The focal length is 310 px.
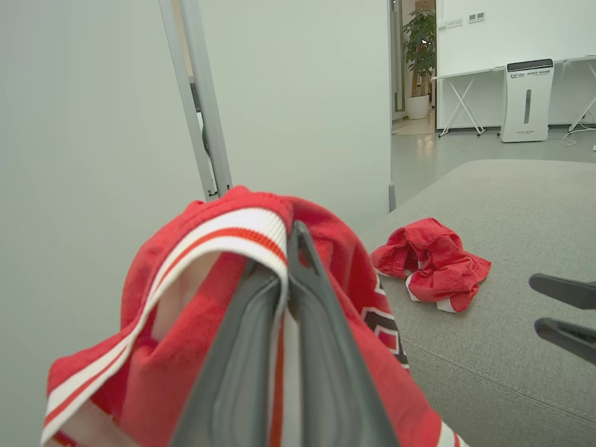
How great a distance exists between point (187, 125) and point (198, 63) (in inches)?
5.42

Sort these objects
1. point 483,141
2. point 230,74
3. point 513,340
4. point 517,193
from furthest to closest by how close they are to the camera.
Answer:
point 483,141 → point 517,193 → point 230,74 → point 513,340

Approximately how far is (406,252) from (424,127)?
184.32 inches

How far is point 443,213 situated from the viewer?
745 mm

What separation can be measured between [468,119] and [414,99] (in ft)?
4.20

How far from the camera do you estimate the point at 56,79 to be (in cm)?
44.0

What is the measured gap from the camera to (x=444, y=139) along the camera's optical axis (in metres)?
3.68

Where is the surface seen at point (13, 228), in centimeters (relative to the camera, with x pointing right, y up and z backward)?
(-44.0, -0.9, -42.8)

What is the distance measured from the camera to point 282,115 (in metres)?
0.86

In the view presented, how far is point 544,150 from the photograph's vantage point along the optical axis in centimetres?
273.7

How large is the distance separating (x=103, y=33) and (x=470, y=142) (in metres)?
3.69

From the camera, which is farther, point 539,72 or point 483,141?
point 483,141

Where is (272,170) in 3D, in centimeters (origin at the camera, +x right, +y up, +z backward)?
(-7.2, 15.1, -85.9)

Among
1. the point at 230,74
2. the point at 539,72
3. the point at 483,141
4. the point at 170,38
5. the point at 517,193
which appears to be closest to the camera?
the point at 170,38

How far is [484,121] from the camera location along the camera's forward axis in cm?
360.0

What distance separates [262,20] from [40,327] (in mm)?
821

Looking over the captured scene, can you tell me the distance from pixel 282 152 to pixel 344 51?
1.546 ft

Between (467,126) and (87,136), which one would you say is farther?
(467,126)

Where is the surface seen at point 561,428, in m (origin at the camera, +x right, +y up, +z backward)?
(0.283, -0.221, -0.333)

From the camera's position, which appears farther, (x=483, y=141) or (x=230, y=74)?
(x=483, y=141)

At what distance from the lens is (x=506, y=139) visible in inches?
121.47

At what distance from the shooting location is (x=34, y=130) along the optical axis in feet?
1.41

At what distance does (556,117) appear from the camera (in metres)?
3.09
